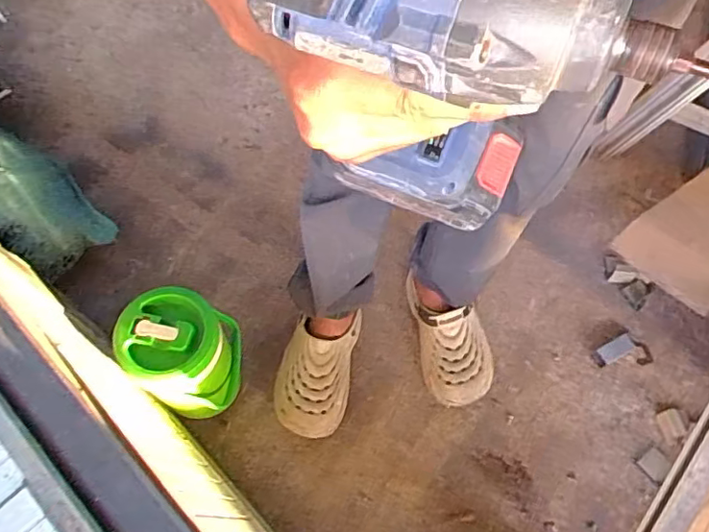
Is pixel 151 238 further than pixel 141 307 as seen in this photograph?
Yes

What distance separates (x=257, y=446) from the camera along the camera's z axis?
36.54 inches

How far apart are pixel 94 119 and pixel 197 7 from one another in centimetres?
36.2

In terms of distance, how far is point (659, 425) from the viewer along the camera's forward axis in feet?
3.102

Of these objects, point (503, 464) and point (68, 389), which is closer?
point (68, 389)

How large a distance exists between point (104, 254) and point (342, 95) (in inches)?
34.59

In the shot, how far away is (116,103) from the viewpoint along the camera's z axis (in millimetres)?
1177

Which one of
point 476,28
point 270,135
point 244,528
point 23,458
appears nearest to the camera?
point 476,28

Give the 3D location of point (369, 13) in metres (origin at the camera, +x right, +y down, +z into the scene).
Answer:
(0.005, -0.081, 0.189)

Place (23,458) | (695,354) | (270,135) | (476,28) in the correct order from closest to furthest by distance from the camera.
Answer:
(476,28) < (23,458) < (695,354) < (270,135)

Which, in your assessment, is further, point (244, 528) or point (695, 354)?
point (695, 354)

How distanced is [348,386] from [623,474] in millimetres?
459

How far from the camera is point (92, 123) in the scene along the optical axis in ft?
3.746

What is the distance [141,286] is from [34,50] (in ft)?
1.766

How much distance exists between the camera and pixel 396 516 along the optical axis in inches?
35.14

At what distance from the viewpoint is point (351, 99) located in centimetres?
24.3

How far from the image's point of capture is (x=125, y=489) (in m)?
0.478

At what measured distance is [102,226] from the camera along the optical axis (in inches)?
40.06

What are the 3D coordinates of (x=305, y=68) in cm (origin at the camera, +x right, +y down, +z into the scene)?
(-2.0, -8.2, 24.4)

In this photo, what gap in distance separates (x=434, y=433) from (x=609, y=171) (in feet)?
2.112

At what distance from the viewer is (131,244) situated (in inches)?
40.91

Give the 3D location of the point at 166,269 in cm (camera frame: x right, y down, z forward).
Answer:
(-32.9, 0.6, 103.0)

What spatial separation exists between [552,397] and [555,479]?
0.133m
